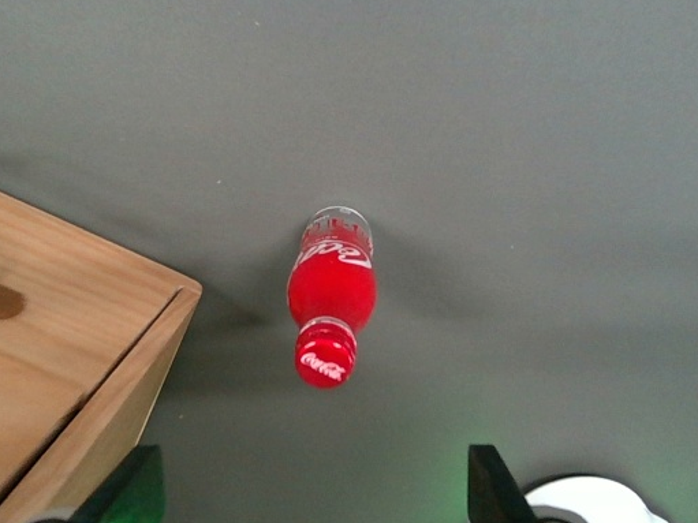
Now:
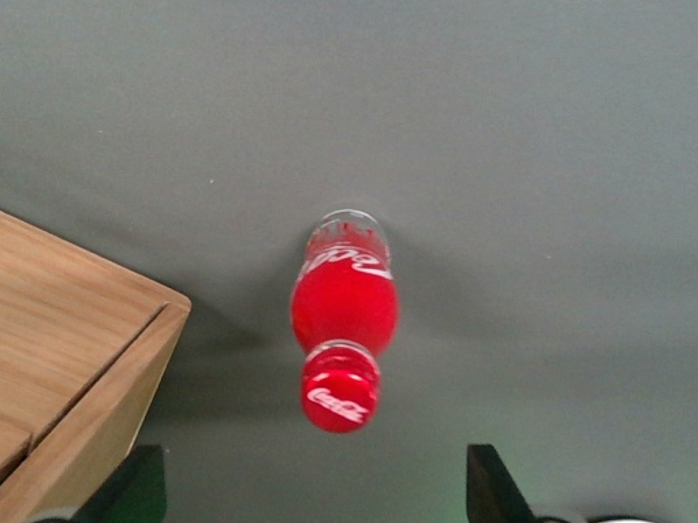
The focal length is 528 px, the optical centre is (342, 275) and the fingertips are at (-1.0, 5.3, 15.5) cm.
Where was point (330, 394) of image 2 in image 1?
[317, 357]
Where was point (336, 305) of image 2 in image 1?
[324, 289]
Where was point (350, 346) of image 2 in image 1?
[334, 321]
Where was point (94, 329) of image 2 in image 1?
[124, 310]
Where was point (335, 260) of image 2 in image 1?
[324, 252]
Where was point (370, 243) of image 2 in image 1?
[355, 237]
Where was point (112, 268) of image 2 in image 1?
[133, 257]
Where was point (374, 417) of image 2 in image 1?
[352, 377]
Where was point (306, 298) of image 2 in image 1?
[300, 283]
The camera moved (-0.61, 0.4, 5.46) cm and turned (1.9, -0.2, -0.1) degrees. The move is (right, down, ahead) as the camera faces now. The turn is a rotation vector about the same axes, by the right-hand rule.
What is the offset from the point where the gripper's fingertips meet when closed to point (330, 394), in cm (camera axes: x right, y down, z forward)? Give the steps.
Match in image 1: (317, 357)
Lens distortion: small
With the camera's turn undone = (317, 357) rotated by (-1.9, 0.2, 0.1) degrees = (319, 375)
Shift in y = 375 - 394 = -19 px
Pixels from centre = 375 - 275 = 100 px
Depth = (focal length * move down - pixels from centre * move ahead) / shift = (528 * 0.4 - 100 * 5.46) / (-19) = (211.2 - 546) / (-19) = -334.8 / (-19) = 17.6 cm
Right of the camera = (x - centre x) * depth / focal length = (330 - 342) * 17.6 / 528 = -0.4 cm
Down from the camera = (y - centre y) * depth / focal length = (394 - 275) * 17.6 / 528 = 4.0 cm
From the fingertips = (right, down, depth) - fingertips = (-0.4, 4.0, 17.6) - (-1.0, 5.3, 15.5) = (0.6, -1.3, 2.1) cm
Between the fingers? no
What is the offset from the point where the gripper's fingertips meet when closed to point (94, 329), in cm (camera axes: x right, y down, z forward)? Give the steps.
Match in image 1: (124, 310)
Lens distortion: small
With the camera's turn undone = (124, 310) rotated by (-1.9, 0.2, 0.1) degrees = (125, 327)
Shift in x = 125 - 94 = 31 px
Pixels from centre = 125 - 342 = -217 px
Depth = (focal length * move right - pixels from centre * move ahead) / shift = (528 * (-0.61) - (-217) * 5.46) / 31 = (-322.08 - (-1184.82)) / 31 = 862.74 / 31 = 27.8 cm
Right of the camera = (x - centre x) * depth / focal length = (94 - 342) * 27.8 / 528 = -13.1 cm
Down from the camera = (y - centre y) * depth / focal length = (329 - 275) * 27.8 / 528 = 2.8 cm
From the fingertips = (right, down, depth) - fingertips = (-13.1, 2.8, 27.8) - (-1.0, 5.3, 15.5) = (-12.1, -2.5, 12.3) cm
Between the fingers? no
